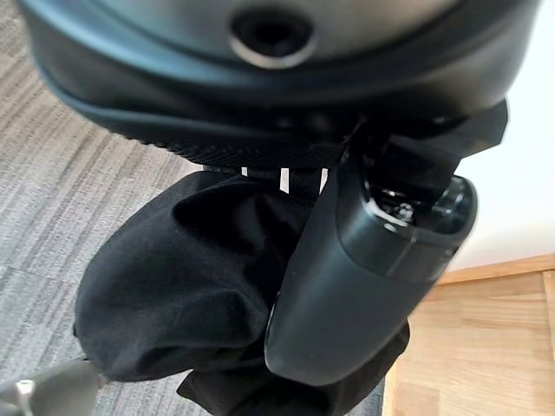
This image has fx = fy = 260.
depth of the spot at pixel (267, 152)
~6.7 cm

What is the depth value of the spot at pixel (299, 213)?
~9.4 cm

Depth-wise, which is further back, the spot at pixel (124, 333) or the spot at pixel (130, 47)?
the spot at pixel (124, 333)

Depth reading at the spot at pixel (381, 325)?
~6.7 cm

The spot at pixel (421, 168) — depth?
~5.9 cm

